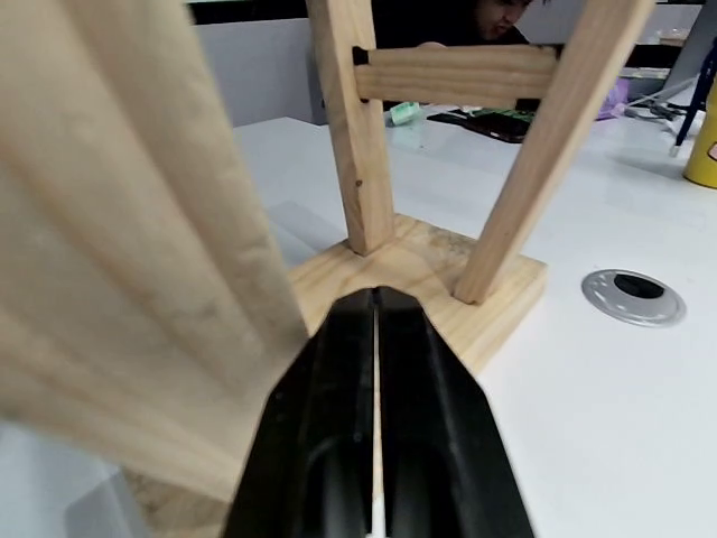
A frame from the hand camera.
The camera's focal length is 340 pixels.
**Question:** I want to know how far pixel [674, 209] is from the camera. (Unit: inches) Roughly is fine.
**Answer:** 14 in from the camera.

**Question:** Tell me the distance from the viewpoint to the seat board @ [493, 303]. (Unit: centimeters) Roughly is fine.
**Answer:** Roughly 21 cm.

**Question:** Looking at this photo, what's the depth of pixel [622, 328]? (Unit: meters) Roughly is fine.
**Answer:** 0.22 m.

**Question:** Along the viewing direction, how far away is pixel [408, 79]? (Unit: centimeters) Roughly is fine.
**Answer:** 18 cm, roughly.

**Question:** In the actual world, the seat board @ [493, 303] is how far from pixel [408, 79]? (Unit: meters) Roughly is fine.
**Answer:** It's about 0.13 m.

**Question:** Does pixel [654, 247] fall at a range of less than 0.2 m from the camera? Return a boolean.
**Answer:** False

